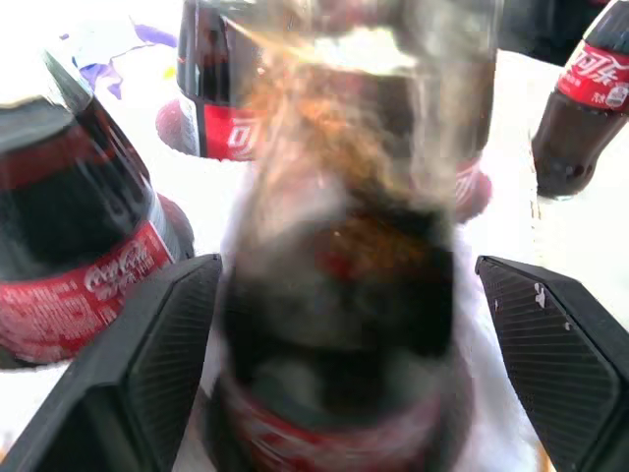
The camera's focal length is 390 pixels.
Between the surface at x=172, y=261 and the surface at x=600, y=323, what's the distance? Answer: 9.6cm.
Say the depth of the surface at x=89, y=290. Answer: 9.0cm.
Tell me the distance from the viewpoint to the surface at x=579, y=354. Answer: 6.5cm.
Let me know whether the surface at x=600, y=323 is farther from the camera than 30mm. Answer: Yes.
